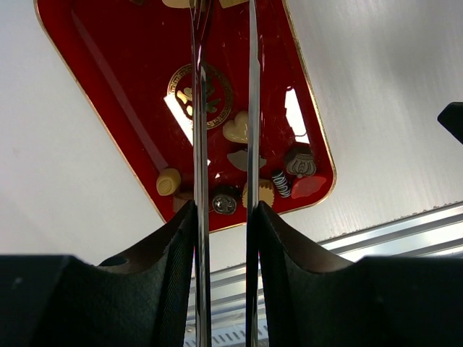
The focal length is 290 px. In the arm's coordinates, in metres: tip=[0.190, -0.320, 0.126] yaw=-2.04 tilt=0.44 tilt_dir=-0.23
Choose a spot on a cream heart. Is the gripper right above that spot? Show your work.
Cream heart: pixel (235, 129)
Where the gripper would land: (239, 145)
Offset right in the picture ≈ -0.004 m
Offset up in the picture ≈ 0.014 m
Picture right, in the arm's axes = (cos(yaw), sin(yaw)) = (cos(-2.04), sin(-2.04)) = (-0.452, -0.892)
Picture up, in the arm's axes = (-sin(yaw), cos(yaw)) = (0.892, -0.452)
Move = offset right × picture right + offset up × picture up = -0.004 × (-0.452, -0.892) + 0.014 × (0.892, -0.452) = (0.014, -0.003) m
Goal = tip + move = (0.190, -0.320) + (0.014, -0.003) = (0.204, -0.323) m
Length of the move = √(0.014² + (-0.003)²) = 0.014 m
Lined up (within 0.02 m)? 0.014 < 0.02, so yes
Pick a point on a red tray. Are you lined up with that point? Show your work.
Red tray: pixel (124, 50)
Where the gripper would land: (239, 145)
Offset right in the picture ≈ -0.093 m
Offset up in the picture ≈ 0.074 m
Picture right, in the arm's axes = (cos(yaw), sin(yaw)) = (cos(-2.04), sin(-2.04)) = (-0.452, -0.892)
Picture up, in the arm's axes = (-sin(yaw), cos(yaw)) = (0.892, -0.452)
Move = offset right × picture right + offset up × picture up = -0.093 × (-0.452, -0.892) + 0.074 × (0.892, -0.452) = (0.108, 0.050) m
Goal = tip + move = (0.190, -0.320) + (0.108, 0.050) = (0.298, -0.270) m
Length of the move = √(0.108² + 0.050²) = 0.119 m
Lined up (within 0.02 m)? 0.119 ≥ 0.02, so no
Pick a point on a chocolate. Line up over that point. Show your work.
Chocolate: pixel (299, 162)
Where the gripper would land: (239, 145)
Offset right in the picture ≈ 0.050 m
Offset up in the picture ≈ -0.010 m
Picture right, in the arm's axes = (cos(yaw), sin(yaw)) = (cos(-2.04), sin(-2.04)) = (-0.452, -0.892)
Picture up, in the arm's axes = (-sin(yaw), cos(yaw)) = (0.892, -0.452)
Move = offset right × picture right + offset up × picture up = 0.050 × (-0.452, -0.892) + (-0.010) × (0.892, -0.452) = (-0.032, -0.040) m
Goal = tip + move = (0.190, -0.320) + (-0.032, -0.040) = (0.158, -0.360) m
Length of the move = √((-0.032)² + (-0.040)²) = 0.051 m
Lined up before moving (within 0.02 m)? 0.051 ≥ 0.02, so no
